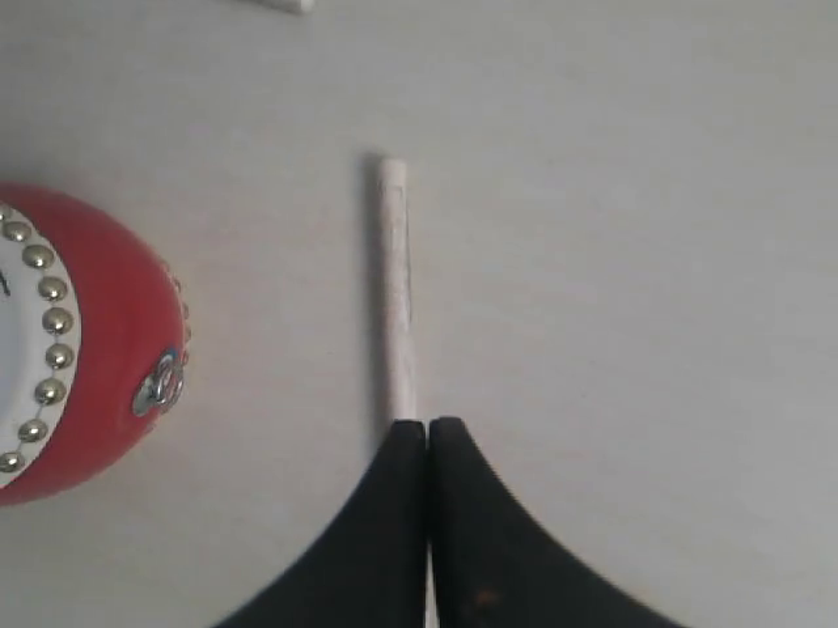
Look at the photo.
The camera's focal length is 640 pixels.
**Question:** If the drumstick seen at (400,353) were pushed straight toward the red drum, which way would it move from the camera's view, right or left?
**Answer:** Left.

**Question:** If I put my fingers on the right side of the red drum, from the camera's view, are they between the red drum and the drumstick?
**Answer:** Yes.

